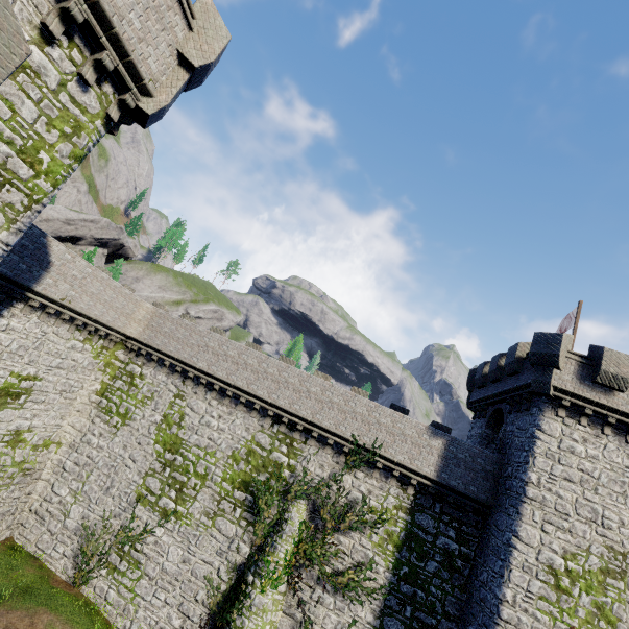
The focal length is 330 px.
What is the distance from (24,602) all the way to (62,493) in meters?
5.53

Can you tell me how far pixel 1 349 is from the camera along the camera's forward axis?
16.1m

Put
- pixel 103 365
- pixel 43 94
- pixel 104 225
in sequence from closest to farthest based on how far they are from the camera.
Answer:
pixel 43 94 < pixel 103 365 < pixel 104 225

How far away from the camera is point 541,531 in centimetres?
1520

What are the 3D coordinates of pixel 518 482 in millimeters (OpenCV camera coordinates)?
(9749, 8031, 16247)

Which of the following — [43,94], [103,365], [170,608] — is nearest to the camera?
[43,94]

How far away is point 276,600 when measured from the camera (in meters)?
17.1

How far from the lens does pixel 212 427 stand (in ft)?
68.7

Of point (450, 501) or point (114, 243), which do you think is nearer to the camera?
point (450, 501)

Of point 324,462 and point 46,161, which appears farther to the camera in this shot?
point 324,462

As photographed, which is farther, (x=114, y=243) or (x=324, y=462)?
(x=114, y=243)

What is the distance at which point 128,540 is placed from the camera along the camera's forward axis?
1912 cm

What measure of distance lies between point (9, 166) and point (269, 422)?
680 inches

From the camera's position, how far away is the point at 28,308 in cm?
1645

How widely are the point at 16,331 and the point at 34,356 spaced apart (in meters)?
2.00

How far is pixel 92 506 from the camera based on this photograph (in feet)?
65.4

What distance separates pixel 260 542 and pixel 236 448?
5.16 meters

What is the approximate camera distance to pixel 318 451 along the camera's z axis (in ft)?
63.9

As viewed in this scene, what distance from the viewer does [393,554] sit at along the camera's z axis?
17848 millimetres

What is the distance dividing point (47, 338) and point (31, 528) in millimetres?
11809

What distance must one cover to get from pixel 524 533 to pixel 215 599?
15744 millimetres

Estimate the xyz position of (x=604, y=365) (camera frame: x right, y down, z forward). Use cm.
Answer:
(1400, 247, 1645)

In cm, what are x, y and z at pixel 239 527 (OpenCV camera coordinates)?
(-427, 1200, 1888)
